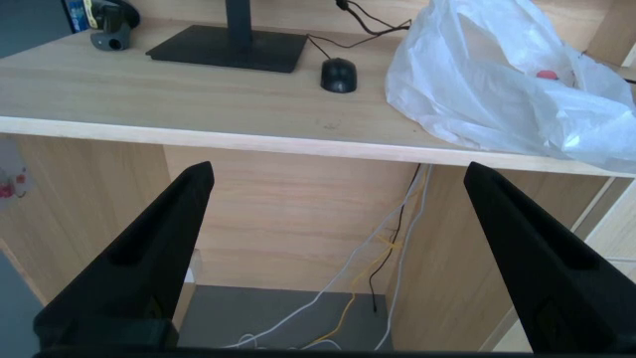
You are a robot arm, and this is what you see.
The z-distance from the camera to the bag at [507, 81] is 30 cm.
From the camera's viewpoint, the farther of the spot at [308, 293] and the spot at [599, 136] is the spot at [308, 293].
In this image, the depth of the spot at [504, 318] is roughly 56 cm.
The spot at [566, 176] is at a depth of 45 cm.
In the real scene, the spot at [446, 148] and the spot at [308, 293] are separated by 102 cm, point to point.
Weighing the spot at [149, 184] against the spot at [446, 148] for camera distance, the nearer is the spot at [446, 148].
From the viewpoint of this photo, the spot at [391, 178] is 94 cm away.
